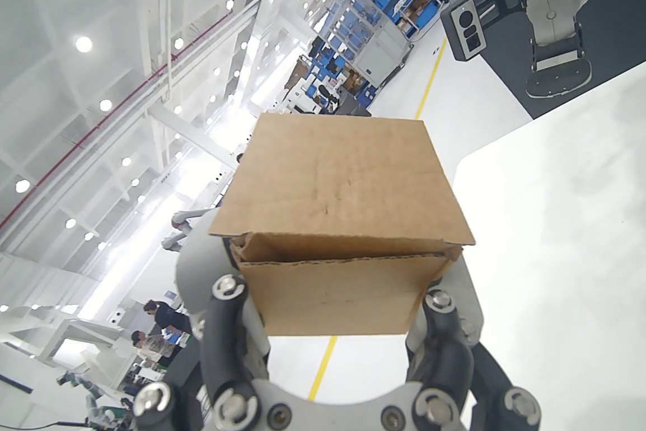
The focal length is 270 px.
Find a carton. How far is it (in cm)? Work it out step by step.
Pixel: (336, 212)
Edge pixels: (212, 223), (470, 230)
Span in pixels = sqrt((470 - 212)^2 + (230 - 223)^2) = 258 px
Physical span: about 8.0 cm
Distance from the camera = focal length * physical span / span in pixels = 270 * 8.0 / 258 = 8.4 cm
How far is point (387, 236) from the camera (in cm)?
7.9
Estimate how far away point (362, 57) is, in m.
5.901
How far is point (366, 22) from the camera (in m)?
5.626
